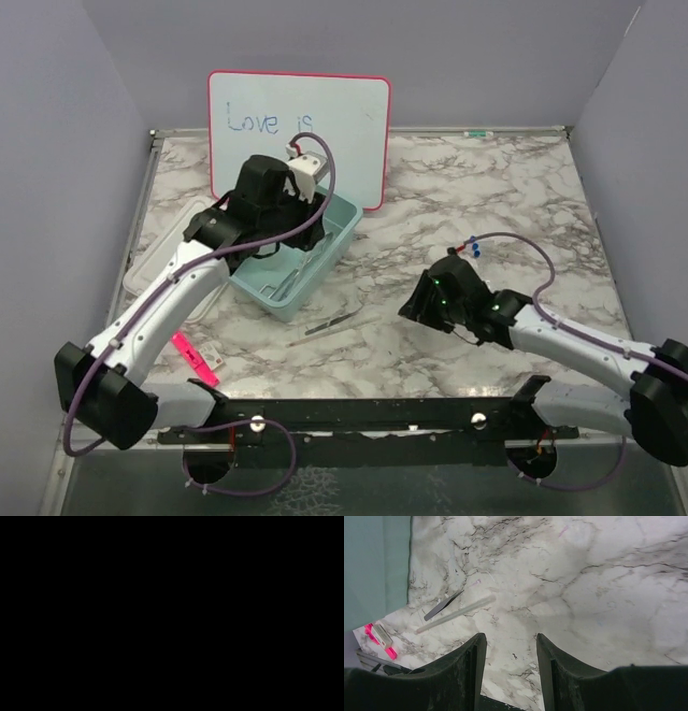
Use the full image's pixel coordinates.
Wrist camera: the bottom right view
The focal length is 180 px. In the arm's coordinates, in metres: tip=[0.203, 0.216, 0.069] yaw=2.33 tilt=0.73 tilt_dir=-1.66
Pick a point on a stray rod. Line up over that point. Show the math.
Stray rod: at (455, 614)
Spot straight below the gripper: (537, 616)
Offset right in the picture ≈ -0.133 m
Offset up in the picture ≈ -0.020 m
Picture right, in the arm's axes = (cos(yaw), sin(yaw)) = (cos(2.33), sin(2.33)) = (-0.688, 0.725)
Picture up, in the arm's axes = (-sin(yaw), cos(yaw)) = (-0.725, -0.688)
Move = offset right × picture right + offset up × picture up = -0.133 × (-0.688, 0.725) + (-0.020) × (-0.725, -0.688) = (0.106, -0.083) m
New position = tip + move = (0.203, 0.216) + (0.106, -0.083) = (0.309, 0.133) m
Length of the move = √(0.106² + (-0.083)²) = 0.135 m
Already lined up (within 0.02 m)? 0.135 ≥ 0.02, so no
